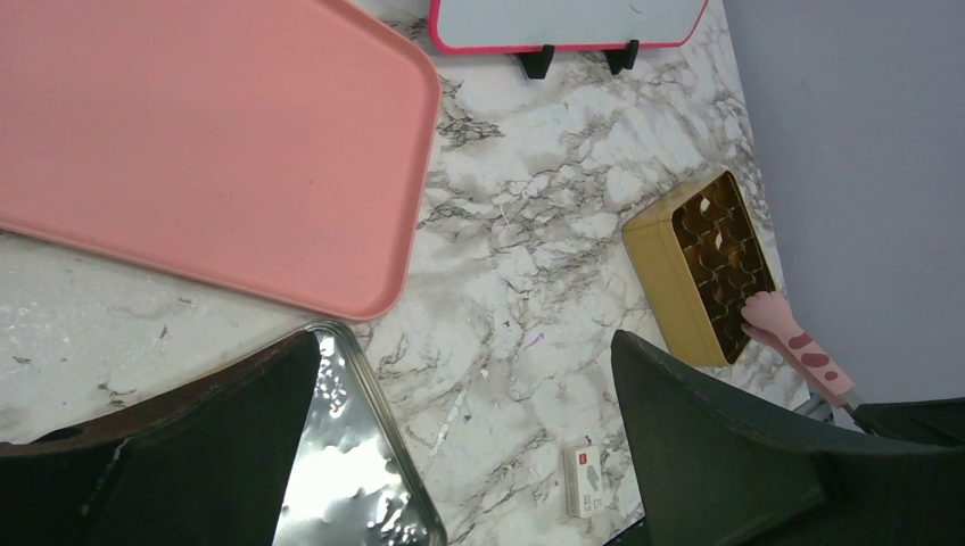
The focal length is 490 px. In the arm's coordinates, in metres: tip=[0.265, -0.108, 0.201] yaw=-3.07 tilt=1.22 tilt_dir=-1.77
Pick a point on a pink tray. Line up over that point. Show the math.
Pink tray: at (219, 122)
Spot straight below the gripper: (283, 374)
Gap right in the image: about -0.055 m
Gap up in the image: about 0.145 m
Image right, in the arm's axes = (cos(yaw), sin(yaw)) = (cos(-3.07), sin(-3.07)) = (-0.997, -0.072)
Image up, in the arm's axes = (-sin(yaw), cos(yaw)) = (0.072, -0.997)
Move = gap right * image right + gap up * image up = -0.055 * (-0.997, -0.072) + 0.145 * (0.072, -0.997) = (0.065, -0.141) m
Goal = tip + move = (0.265, -0.108) + (0.065, -0.141) = (0.330, -0.249) m
Distance to move = sqrt(0.065^2 + (-0.141)^2) = 0.155 m
Lined up before moving (within 0.02 m)? 0.155 >= 0.02, so no
